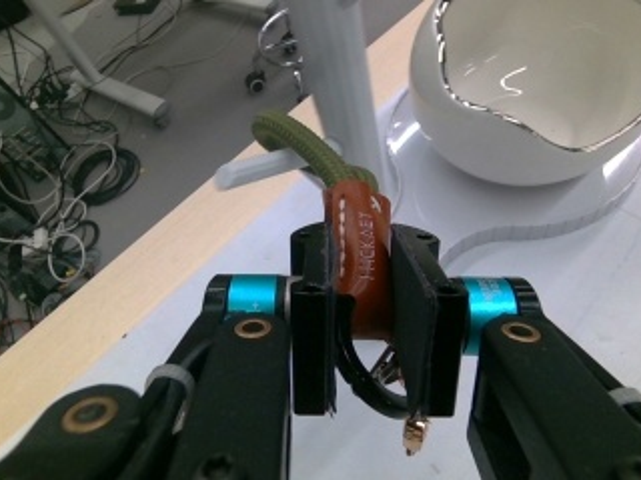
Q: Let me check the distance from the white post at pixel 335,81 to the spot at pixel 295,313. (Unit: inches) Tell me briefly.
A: Somewhere around 3.5 in.
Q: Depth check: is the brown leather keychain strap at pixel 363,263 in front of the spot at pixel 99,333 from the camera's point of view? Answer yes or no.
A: yes
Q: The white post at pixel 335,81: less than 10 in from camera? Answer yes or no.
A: yes
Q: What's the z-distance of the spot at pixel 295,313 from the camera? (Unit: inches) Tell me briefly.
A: 2.9 in from the camera.
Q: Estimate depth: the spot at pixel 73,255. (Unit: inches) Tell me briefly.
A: 47.3 in.
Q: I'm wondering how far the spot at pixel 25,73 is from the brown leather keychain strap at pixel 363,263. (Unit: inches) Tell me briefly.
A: Roughly 85.7 in in a straight line.
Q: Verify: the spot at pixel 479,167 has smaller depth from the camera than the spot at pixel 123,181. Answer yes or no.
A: yes
